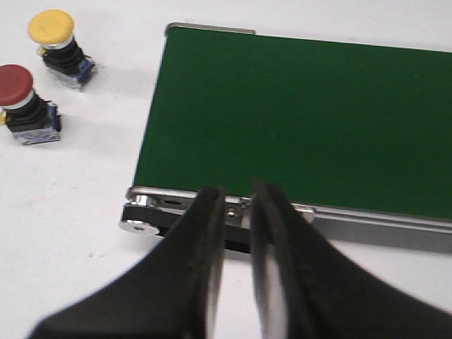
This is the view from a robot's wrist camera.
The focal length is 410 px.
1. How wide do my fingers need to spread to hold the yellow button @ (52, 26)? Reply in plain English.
The breadth of the yellow button @ (52, 26) is about 3.7 centimetres.
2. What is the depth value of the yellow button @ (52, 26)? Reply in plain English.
The camera is separated from the yellow button @ (52, 26) by 35.5 centimetres.
